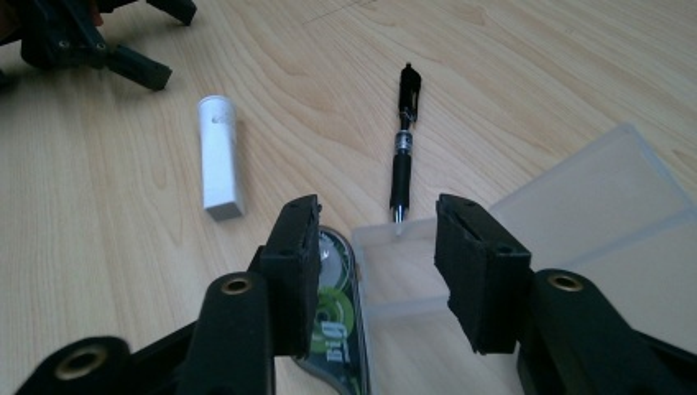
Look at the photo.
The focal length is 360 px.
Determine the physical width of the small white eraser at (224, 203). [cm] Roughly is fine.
2cm.

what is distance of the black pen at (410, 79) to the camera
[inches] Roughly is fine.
11in.

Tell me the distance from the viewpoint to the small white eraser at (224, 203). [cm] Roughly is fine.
20cm.

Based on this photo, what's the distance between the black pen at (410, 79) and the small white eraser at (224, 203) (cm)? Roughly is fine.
16cm.

